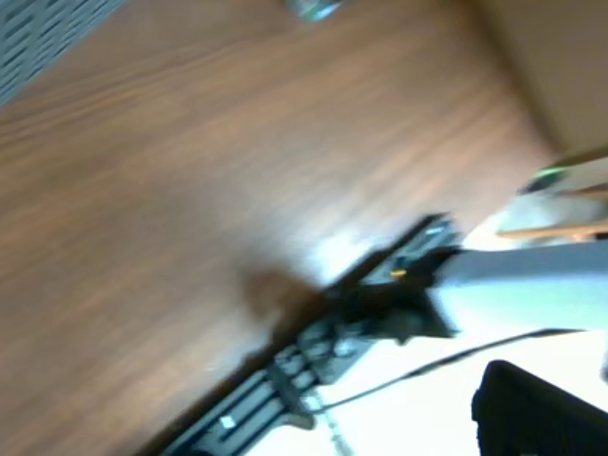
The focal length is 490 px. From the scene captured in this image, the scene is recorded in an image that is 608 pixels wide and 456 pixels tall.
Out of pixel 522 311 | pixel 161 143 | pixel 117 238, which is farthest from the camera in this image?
pixel 161 143

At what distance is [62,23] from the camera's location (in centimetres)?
35.1

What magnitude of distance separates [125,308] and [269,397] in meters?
0.178

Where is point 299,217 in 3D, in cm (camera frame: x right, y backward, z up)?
(-0.8, -60.1, 1.3)

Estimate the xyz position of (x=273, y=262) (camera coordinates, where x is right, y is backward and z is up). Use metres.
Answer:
(-0.037, -0.572, -0.040)

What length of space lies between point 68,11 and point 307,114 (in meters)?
0.345

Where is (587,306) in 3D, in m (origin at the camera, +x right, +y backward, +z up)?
(0.192, -0.366, -0.054)

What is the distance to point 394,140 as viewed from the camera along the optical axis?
708 mm

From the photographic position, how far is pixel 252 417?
19.90 inches

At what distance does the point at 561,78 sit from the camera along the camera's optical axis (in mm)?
856

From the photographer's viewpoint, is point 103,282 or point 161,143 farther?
point 161,143

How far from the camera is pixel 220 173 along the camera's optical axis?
1.821 feet

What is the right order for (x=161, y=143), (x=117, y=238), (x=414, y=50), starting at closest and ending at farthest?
(x=117, y=238)
(x=161, y=143)
(x=414, y=50)

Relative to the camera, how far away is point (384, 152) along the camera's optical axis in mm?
693

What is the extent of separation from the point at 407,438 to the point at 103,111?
0.519m

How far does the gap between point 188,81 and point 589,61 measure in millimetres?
634

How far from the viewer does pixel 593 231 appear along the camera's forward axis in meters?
2.126

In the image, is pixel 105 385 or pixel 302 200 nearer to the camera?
pixel 105 385

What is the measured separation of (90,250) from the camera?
1.524 ft

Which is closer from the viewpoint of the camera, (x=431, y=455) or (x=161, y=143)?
(x=161, y=143)

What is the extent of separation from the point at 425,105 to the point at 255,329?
428 mm

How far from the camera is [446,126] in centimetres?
76.8

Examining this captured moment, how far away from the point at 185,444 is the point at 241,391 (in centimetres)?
7.5
